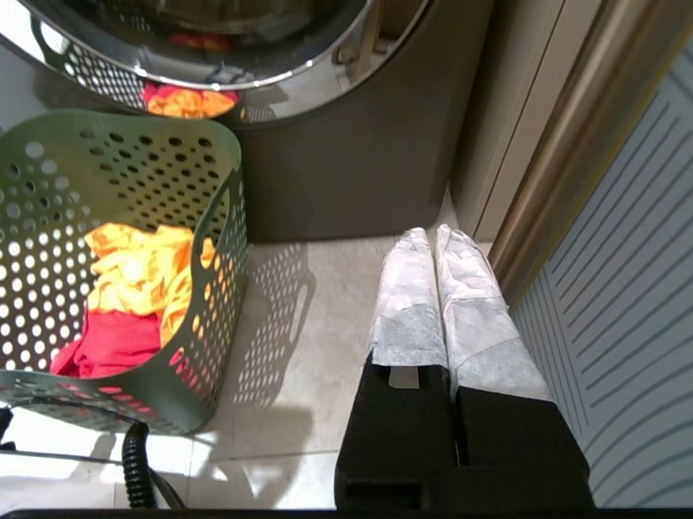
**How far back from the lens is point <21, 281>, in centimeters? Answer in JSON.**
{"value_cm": 64.6}

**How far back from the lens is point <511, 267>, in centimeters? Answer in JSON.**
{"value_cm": 39.1}

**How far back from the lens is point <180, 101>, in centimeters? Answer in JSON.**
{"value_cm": 61.2}

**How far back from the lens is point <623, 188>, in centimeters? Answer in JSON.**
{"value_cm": 25.4}

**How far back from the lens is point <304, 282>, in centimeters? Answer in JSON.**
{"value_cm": 85.3}

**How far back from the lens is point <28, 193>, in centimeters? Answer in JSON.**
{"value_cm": 65.0}

